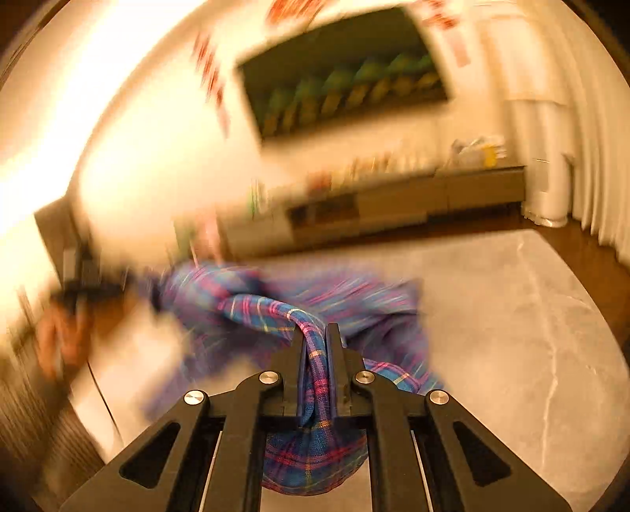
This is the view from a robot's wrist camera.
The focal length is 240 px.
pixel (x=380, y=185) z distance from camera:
1.60 m
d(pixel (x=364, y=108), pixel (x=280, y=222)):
1.15 m
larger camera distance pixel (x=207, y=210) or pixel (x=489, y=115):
Pixel (x=207, y=210)
